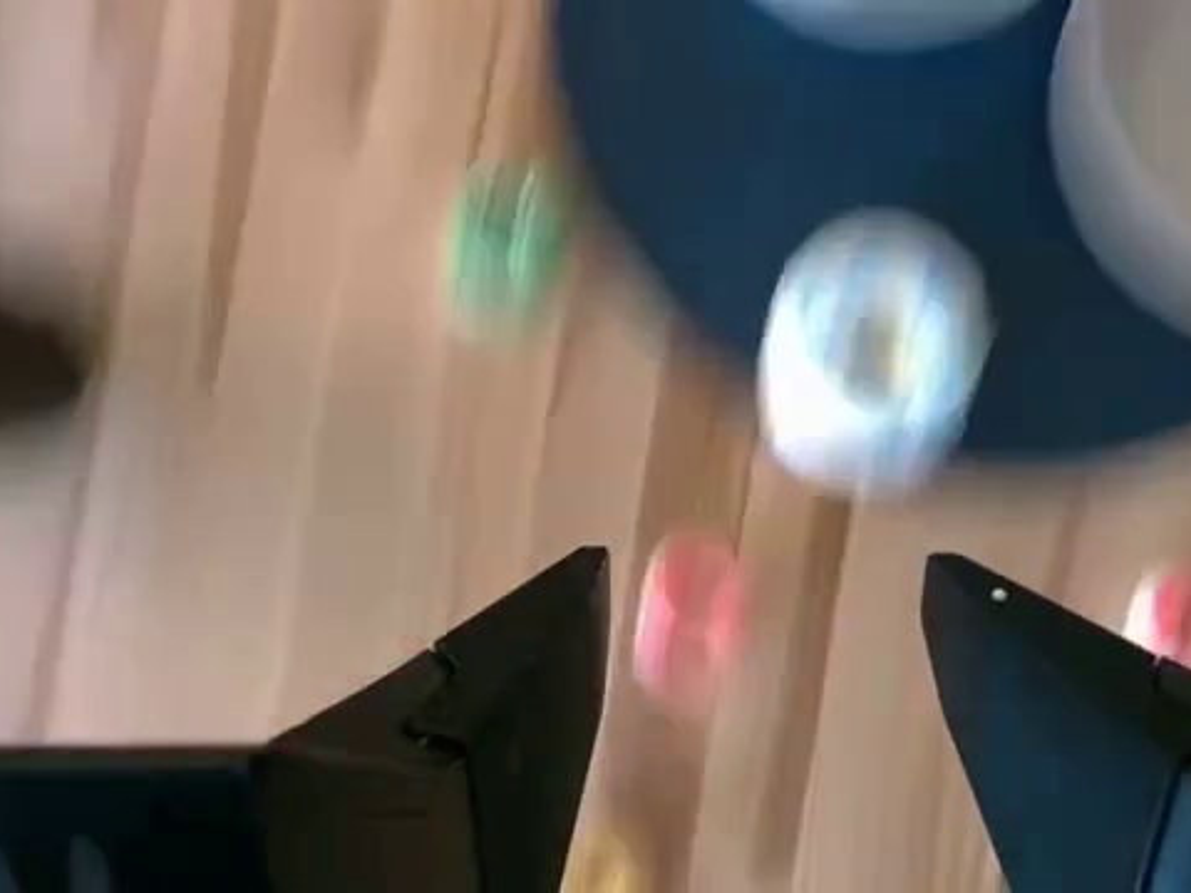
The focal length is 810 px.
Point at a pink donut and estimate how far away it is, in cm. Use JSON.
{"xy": [686, 616], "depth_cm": 33.7}
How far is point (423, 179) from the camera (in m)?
0.336
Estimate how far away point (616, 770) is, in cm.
33.5
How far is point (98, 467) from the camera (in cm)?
32.6
